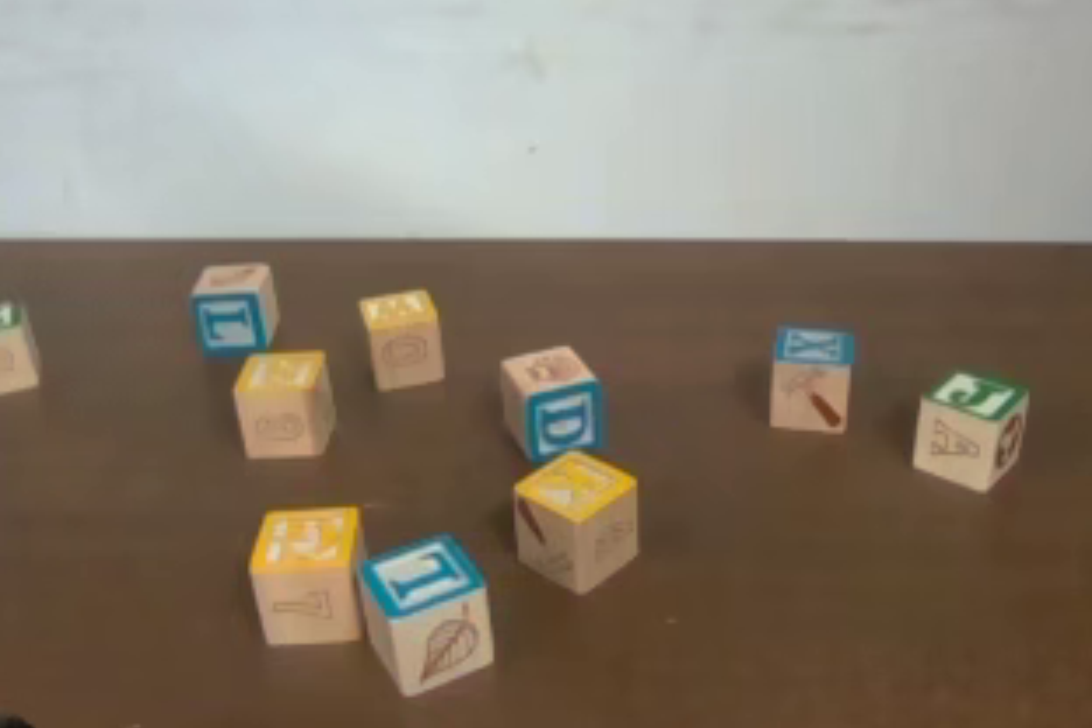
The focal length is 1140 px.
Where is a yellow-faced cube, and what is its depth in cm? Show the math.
Position in the image: (572, 498)
Endpoints: (577, 453), (577, 589)
Size in pixels = 589 − 453 = 136 px
Actual size ≈ 4.5 cm
Distance = focal length × actual size / size in pixels = 1140 × 4.5 / 136 = 37.7 cm
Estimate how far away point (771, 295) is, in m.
0.569
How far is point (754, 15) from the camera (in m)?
0.571
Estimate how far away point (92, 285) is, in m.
0.600
